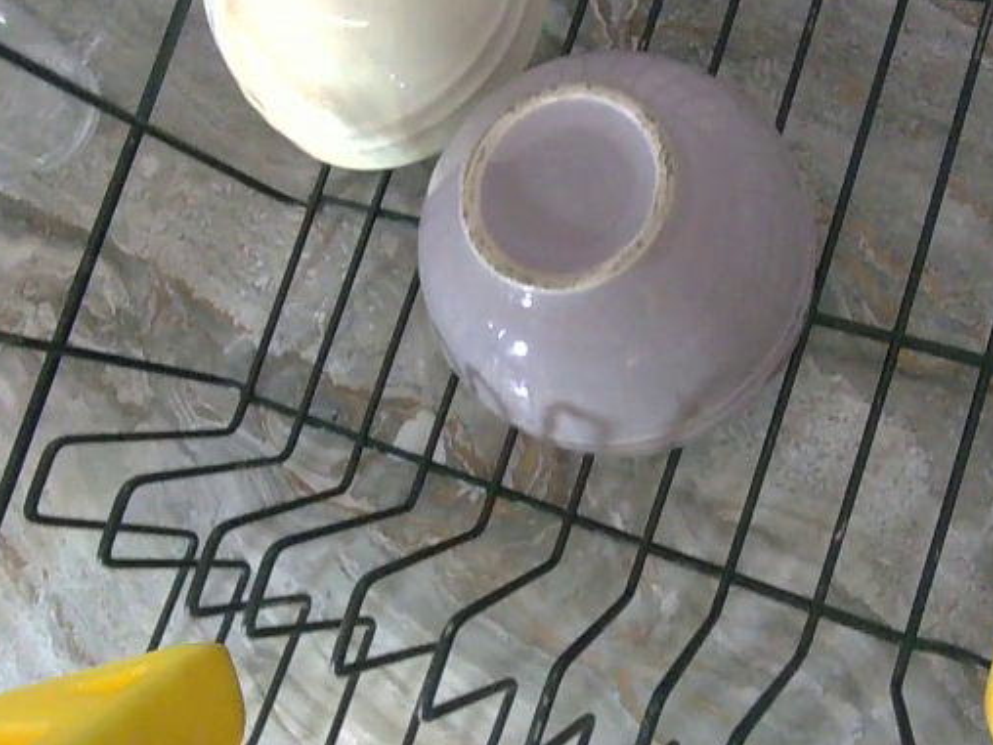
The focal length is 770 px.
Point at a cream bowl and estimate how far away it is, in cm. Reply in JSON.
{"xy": [362, 30], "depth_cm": 21.6}
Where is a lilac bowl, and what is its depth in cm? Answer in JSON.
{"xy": [618, 235], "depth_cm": 17.0}
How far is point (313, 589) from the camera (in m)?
0.277
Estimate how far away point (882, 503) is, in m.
0.234
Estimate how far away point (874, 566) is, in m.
0.232
